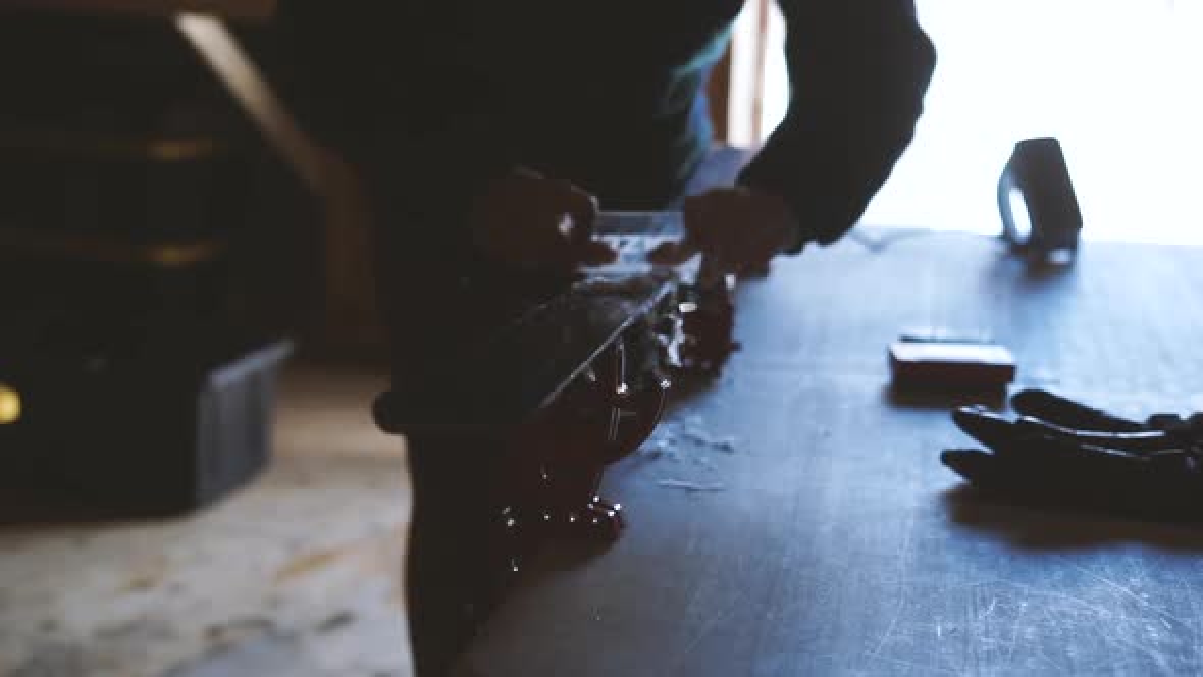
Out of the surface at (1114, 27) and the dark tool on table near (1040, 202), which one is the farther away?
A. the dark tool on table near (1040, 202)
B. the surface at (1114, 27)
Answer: B
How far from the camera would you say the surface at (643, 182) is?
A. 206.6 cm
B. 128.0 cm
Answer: A
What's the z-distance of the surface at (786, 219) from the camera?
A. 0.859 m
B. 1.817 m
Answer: B
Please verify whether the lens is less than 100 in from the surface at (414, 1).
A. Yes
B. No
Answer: A
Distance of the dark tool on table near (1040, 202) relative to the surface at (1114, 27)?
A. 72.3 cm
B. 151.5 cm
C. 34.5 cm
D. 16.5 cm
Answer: A
